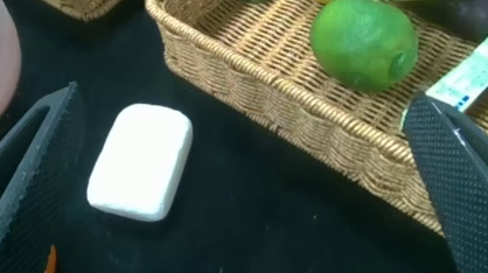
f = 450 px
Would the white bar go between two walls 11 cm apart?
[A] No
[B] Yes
B

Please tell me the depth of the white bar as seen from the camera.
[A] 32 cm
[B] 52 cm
A

